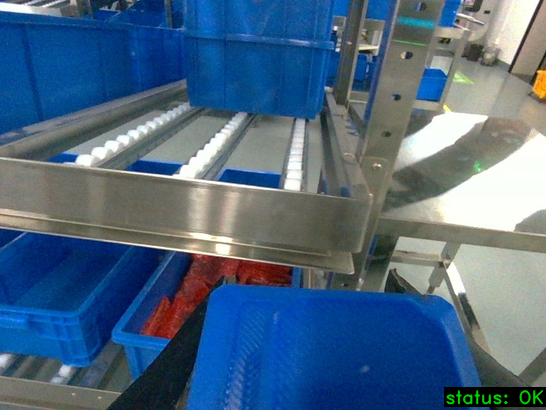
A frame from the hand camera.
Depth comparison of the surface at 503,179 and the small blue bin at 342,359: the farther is the surface at 503,179.
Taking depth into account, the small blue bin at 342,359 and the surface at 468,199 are 69.5 centimetres apart.
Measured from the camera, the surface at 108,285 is 78.6 centimetres away.
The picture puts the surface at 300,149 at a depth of 59.9 centimetres.
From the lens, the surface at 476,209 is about 63.2 centimetres away.
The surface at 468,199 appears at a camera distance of 66.0 centimetres.
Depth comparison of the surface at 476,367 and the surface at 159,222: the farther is the surface at 159,222.
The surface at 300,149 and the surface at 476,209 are 34.3 centimetres apart.
